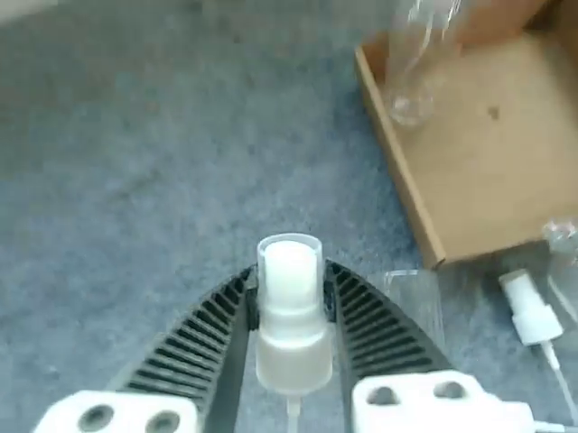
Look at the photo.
Please verify whether the lens is less than 0.5 m from the surface at (x=80, y=234). True or false?
true
What's the depth to the surface at (x=405, y=136)?
0.292 m
Measure the surface at (x=280, y=209) to the surface at (x=80, y=234), straight line.
0.157 m
Distance of the surface at (x=220, y=194) from the lens?
0.306 m
Does the gap between the lens and the surface at (x=198, y=190) exceed 0.5 m? True or false?
false
